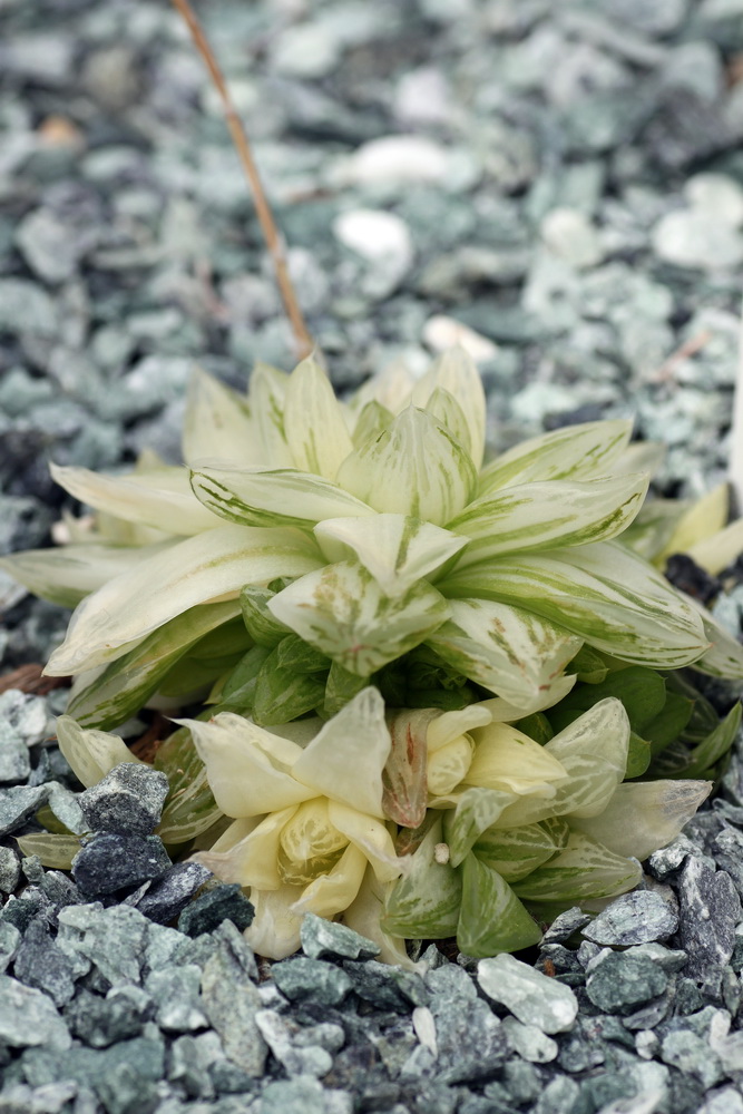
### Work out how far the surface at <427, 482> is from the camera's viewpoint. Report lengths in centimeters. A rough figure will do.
about 22 centimetres

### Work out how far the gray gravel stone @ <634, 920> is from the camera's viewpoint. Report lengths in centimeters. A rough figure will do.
about 22 centimetres

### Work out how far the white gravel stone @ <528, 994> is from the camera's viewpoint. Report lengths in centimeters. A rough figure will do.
about 21 centimetres

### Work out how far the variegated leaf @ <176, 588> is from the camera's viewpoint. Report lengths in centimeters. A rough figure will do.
about 22 centimetres

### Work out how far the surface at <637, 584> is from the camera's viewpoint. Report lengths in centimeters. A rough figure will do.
about 23 centimetres

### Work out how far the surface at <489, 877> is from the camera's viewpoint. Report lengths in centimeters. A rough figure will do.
about 21 centimetres

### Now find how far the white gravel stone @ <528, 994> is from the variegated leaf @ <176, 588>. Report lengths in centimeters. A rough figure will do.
about 6 centimetres

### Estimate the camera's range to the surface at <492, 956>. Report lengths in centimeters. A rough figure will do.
about 21 centimetres

